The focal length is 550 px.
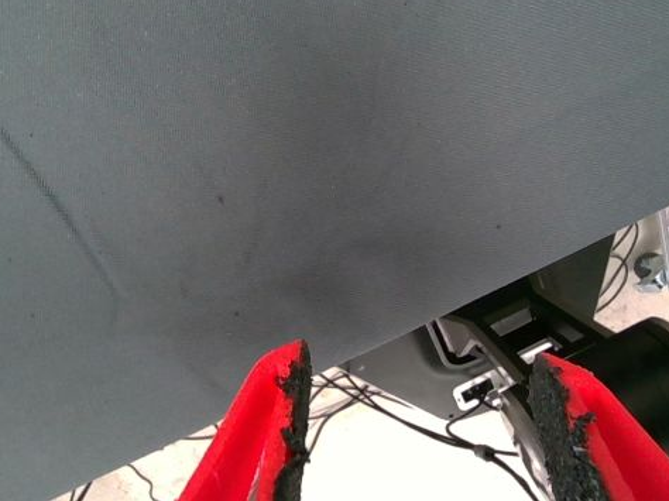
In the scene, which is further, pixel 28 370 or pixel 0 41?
pixel 28 370

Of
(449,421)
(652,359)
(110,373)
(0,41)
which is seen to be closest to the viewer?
(0,41)

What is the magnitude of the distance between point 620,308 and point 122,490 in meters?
1.243

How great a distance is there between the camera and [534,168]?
20.1cm

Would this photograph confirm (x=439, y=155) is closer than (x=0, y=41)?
No

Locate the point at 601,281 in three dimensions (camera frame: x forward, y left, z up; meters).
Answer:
(0.920, -0.462, -0.054)

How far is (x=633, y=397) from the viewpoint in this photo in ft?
1.479

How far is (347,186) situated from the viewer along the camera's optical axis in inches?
7.58

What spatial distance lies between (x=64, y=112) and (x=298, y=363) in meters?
0.125

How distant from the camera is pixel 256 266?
0.653 feet

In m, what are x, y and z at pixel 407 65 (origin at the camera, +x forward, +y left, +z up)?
(0.179, -0.024, 0.061)

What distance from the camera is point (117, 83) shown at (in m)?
0.168

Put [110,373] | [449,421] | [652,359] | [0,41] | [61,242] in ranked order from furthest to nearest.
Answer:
[449,421], [652,359], [110,373], [61,242], [0,41]

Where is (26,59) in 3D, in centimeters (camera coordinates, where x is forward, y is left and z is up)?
(16.1, 8.9, 5.5)

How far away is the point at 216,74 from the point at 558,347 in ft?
2.021

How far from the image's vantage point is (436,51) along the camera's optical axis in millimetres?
178

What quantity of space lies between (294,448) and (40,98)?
5.56 inches

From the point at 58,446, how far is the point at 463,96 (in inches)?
7.80

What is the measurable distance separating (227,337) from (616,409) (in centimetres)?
15.4

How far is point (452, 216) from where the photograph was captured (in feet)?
0.667

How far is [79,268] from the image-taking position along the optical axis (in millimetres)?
189

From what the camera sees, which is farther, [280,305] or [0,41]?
[280,305]

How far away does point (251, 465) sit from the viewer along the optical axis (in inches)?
2.97
